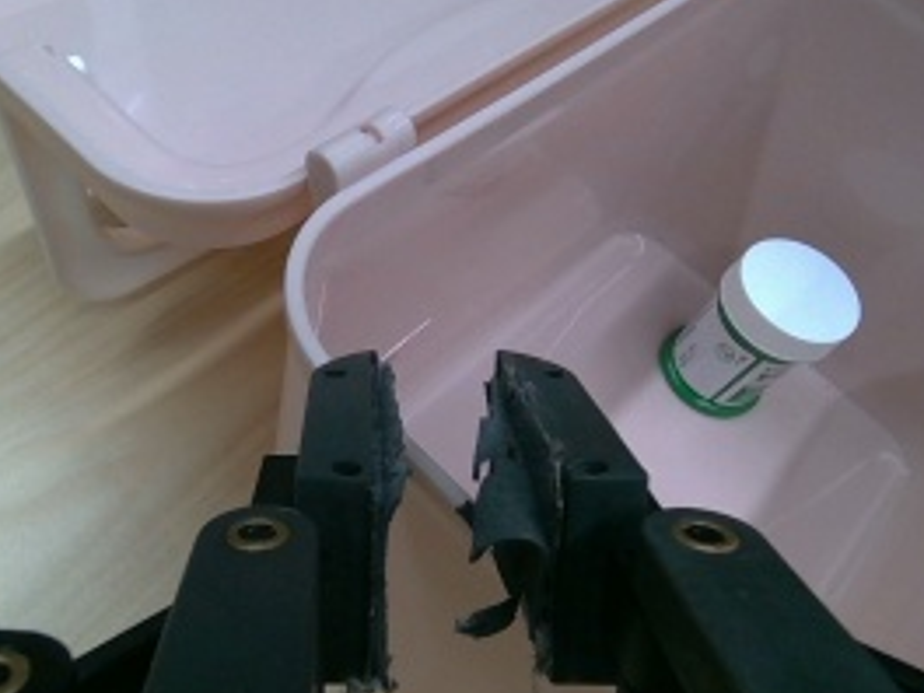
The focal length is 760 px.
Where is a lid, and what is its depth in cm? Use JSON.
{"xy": [180, 71], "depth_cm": 18.7}
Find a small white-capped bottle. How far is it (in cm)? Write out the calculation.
Position in the image: (778, 316)
Edge pixels: (689, 400), (830, 259)
Span in pixels = sqrt((830 - 689)**2 + (400 - 259)**2) = 199 px
Actual span ~ 6.4 cm
Distance = focal length * actual span / span in pixels = 760 * 6.4 / 199 = 24.4 cm
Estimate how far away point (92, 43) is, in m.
0.187
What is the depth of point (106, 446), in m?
0.232
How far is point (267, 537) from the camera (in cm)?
7.2
